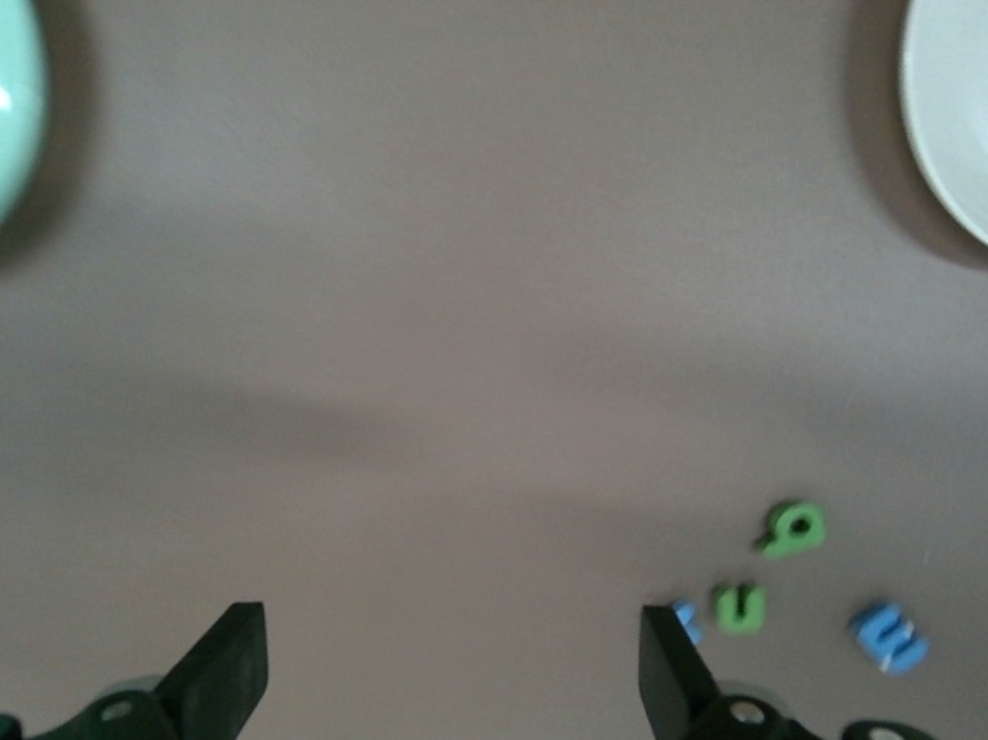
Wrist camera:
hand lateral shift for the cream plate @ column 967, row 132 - Right 8.6 in
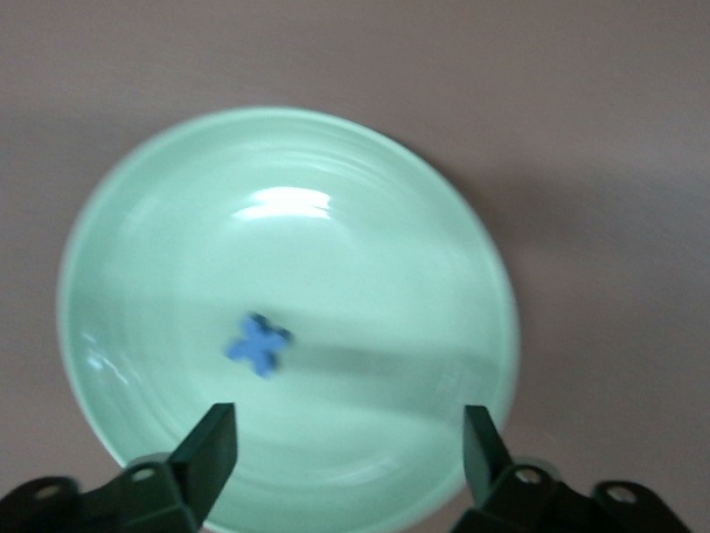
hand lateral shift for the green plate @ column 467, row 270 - Right 1.9 in
